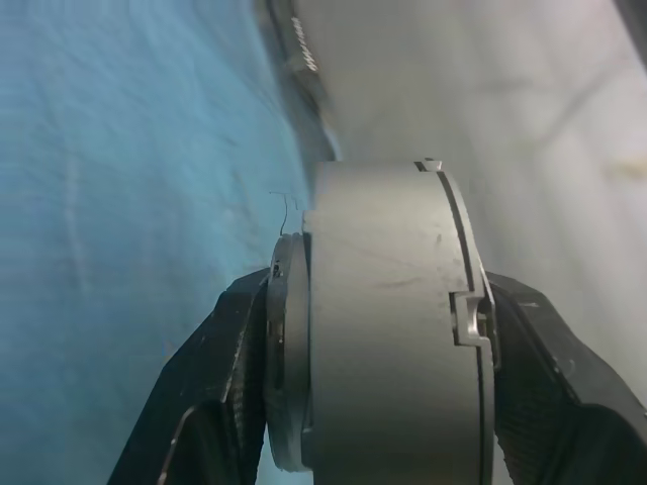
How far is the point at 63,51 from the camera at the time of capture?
15.4cm

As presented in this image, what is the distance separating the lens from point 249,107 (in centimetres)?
39.6

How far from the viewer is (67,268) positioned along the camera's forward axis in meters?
0.119

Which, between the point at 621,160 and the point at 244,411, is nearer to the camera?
the point at 244,411

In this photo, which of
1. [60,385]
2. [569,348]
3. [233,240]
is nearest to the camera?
[569,348]

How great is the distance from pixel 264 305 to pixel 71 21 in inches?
6.58

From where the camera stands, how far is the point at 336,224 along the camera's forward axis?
0.250 feet

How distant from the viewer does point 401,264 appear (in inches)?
2.80

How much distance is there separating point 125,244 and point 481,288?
0.129 meters

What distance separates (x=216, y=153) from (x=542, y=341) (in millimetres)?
248

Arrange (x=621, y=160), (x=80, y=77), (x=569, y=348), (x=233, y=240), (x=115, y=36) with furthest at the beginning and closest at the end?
(x=621, y=160)
(x=233, y=240)
(x=115, y=36)
(x=80, y=77)
(x=569, y=348)

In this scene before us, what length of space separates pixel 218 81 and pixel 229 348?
32.0 cm

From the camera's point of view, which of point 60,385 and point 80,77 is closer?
point 60,385

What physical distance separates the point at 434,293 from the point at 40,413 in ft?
0.317

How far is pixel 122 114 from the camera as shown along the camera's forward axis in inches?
7.01

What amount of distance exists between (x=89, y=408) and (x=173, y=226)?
9.5 cm

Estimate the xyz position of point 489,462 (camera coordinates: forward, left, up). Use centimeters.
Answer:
(6.5, -2.7, -3.5)

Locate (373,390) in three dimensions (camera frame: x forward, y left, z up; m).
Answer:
(0.065, -0.008, -0.023)

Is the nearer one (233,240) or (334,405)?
(334,405)

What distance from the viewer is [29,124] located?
0.410ft

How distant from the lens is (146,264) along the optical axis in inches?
6.13

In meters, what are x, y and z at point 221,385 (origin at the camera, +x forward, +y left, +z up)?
(0.060, 0.016, -0.021)

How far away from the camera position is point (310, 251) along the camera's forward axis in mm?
73
